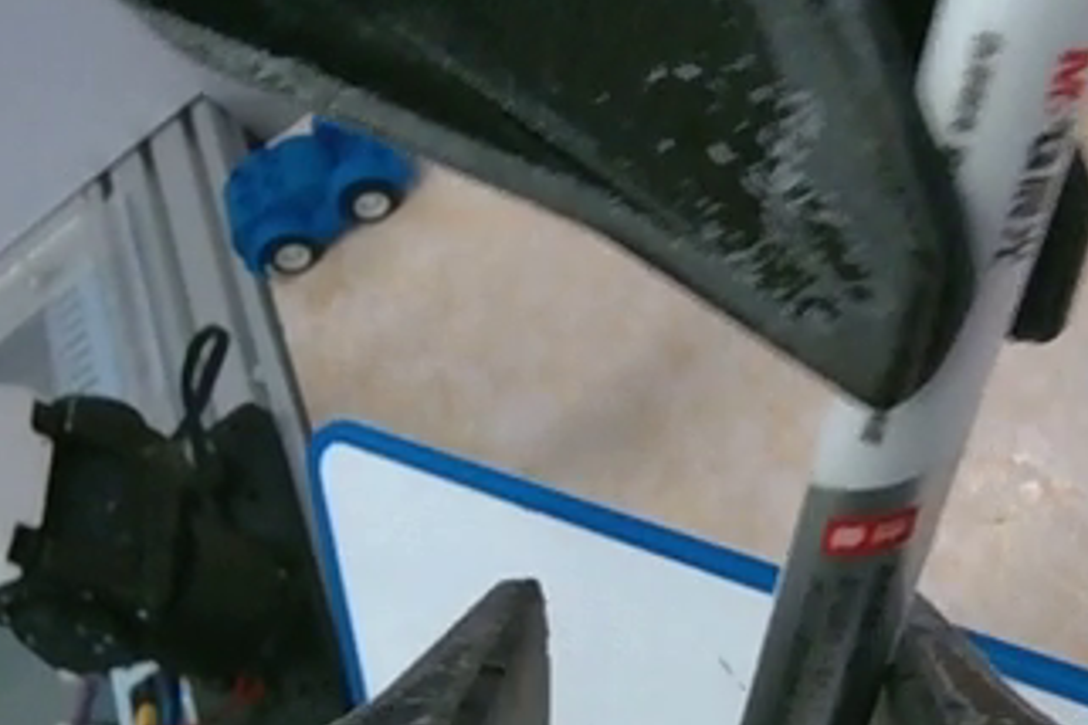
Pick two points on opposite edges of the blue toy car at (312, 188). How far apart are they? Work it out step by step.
Physical size ≈ 5.0 cm
Edges: (282, 141), (341, 232)
Apparent size = sqrt((341 - 282)^2 + (232 - 141)^2) = 108 px
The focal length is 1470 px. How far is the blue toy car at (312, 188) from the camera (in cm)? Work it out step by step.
Depth = focal length * physical size / apparent size = 1470 * 5.0 / 108 = 68.1 cm
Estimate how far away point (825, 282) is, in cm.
9.1
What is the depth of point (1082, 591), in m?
0.47
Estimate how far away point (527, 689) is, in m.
0.12
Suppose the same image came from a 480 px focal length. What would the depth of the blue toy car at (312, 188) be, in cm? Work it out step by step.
Depth = focal length * physical size / apparent size = 480 * 5.0 / 108 = 22.2 cm
